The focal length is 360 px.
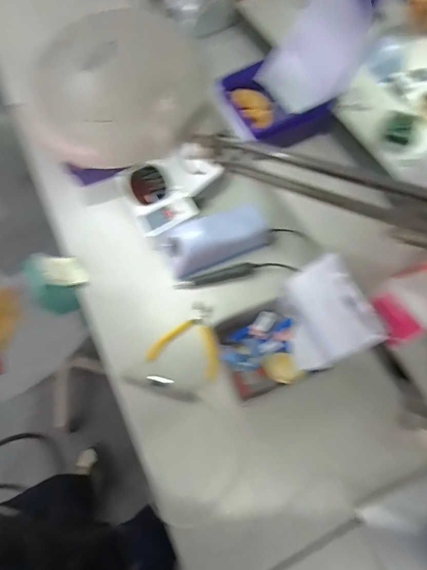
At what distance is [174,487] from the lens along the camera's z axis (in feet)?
1.98

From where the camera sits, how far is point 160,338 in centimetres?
69.6

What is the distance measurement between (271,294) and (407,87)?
2.052ft

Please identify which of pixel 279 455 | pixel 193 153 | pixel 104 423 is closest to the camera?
pixel 193 153

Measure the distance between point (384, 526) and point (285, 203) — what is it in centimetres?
76.7

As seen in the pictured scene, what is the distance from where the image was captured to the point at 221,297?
72.8 centimetres

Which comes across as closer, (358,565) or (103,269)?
(358,565)

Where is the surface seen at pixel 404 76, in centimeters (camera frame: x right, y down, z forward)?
(46.1, -50.3, 86.2)

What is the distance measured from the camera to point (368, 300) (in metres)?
0.52

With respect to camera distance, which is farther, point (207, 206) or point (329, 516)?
point (207, 206)

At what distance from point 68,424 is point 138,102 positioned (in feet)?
4.45

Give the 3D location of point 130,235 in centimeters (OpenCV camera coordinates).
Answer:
(-17.6, -10.4, 76.1)

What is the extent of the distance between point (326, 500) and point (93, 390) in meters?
1.14

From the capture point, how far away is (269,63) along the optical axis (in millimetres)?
665

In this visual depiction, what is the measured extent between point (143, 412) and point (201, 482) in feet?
0.51

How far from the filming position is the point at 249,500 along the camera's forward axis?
1.906 feet

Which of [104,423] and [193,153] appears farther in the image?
[104,423]

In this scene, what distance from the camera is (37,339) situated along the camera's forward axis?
1030 mm

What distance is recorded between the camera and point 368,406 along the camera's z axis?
64.8 cm

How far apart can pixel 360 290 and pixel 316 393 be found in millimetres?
246

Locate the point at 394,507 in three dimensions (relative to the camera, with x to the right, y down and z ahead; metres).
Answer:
(0.283, 0.349, 0.560)

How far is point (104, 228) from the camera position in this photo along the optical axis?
31.45 inches

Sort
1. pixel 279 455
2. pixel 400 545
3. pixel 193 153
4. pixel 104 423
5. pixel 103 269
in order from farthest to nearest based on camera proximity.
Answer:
pixel 104 423 → pixel 103 269 → pixel 279 455 → pixel 400 545 → pixel 193 153
